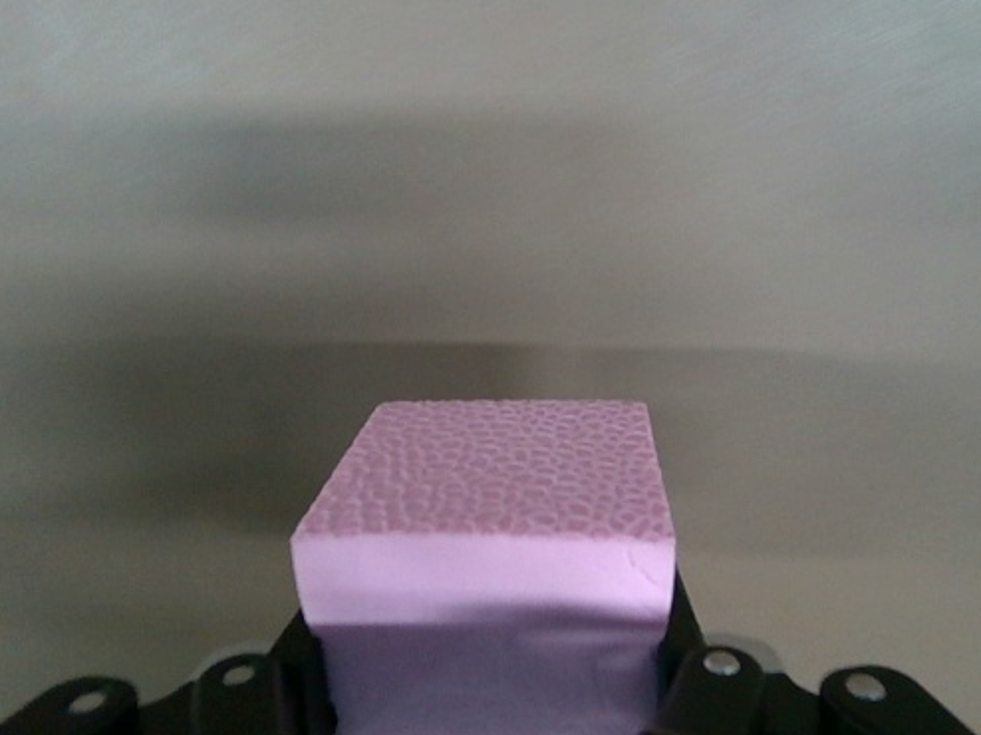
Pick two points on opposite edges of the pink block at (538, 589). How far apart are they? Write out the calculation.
Actual span ~ 5.6 cm
Edge pixels: (301, 592), (672, 588)
Span in pixels = sqrt((672 - 301)**2 + (592 - 588)**2) = 371 px
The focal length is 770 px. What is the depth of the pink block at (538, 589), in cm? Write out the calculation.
Depth = focal length * actual span / span in pixels = 770 * 5.6 / 371 = 11.6 cm
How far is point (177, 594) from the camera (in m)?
0.270
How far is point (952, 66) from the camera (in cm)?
20.5
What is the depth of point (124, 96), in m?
0.225
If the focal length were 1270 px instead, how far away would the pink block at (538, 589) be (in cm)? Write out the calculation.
Depth = focal length * actual span / span in pixels = 1270 * 5.6 / 371 = 19.2 cm
